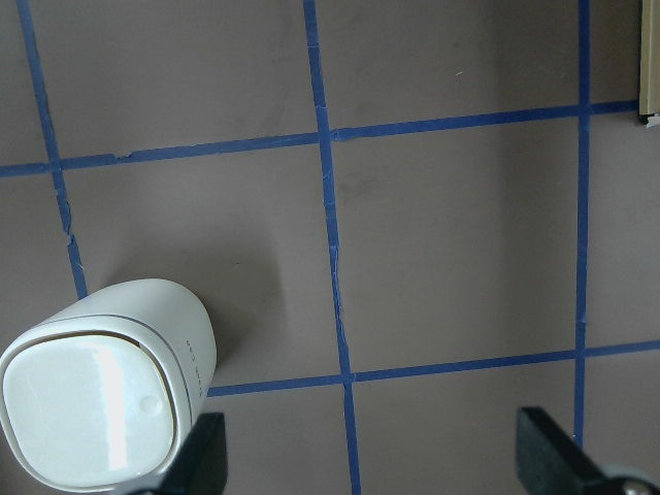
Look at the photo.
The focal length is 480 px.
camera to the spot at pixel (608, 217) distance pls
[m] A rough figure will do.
0.45
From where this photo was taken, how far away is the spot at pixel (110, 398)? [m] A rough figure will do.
0.33
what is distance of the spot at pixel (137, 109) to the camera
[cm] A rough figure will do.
42
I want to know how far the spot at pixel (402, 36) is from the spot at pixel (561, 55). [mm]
142
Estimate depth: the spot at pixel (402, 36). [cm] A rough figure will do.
41
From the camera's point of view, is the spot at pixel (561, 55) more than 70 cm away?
no
